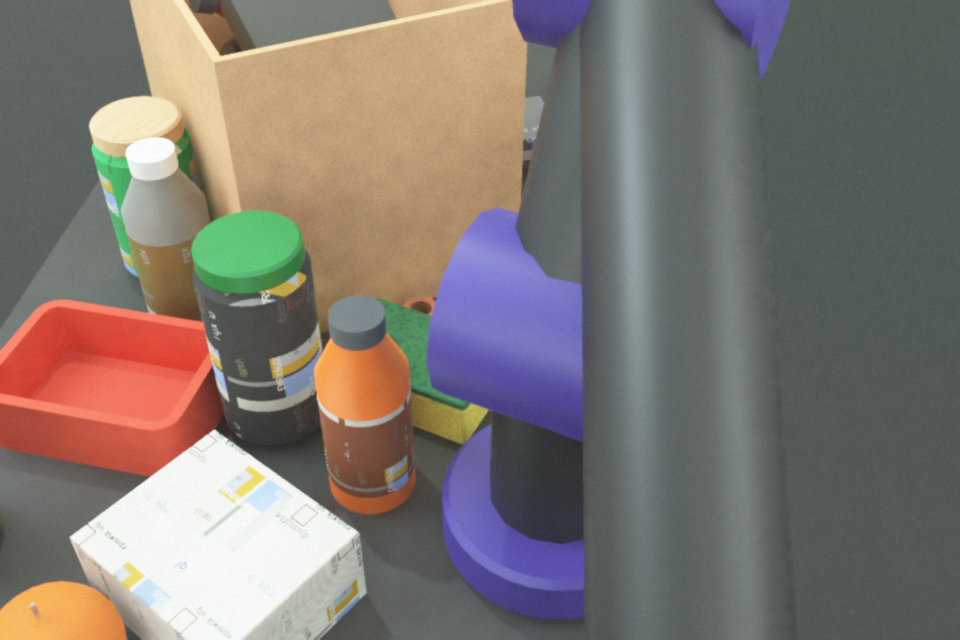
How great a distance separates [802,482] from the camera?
157.7cm

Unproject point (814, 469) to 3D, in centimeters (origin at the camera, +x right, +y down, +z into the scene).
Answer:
(52.7, 23.6, 159.6)

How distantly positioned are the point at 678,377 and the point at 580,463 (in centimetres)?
15.8

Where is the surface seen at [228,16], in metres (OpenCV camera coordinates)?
(-0.172, -0.208, 0.694)

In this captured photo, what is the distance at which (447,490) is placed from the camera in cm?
57.5

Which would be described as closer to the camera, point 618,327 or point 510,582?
point 618,327

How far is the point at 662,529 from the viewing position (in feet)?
1.127

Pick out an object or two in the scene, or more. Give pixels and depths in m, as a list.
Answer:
- jar [260,324]: 0.570 m
- tray [107,380]: 0.682 m

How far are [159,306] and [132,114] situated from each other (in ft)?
0.445

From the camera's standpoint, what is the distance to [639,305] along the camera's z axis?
0.370 metres

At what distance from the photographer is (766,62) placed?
0.467 meters

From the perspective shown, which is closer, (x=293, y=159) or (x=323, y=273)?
(x=293, y=159)

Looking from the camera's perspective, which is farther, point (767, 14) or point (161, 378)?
point (161, 378)

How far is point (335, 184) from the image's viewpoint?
2.135ft

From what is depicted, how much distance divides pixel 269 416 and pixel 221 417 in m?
0.058

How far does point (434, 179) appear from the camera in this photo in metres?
0.686

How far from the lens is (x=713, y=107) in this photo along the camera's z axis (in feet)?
1.275

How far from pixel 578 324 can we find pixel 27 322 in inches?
15.90
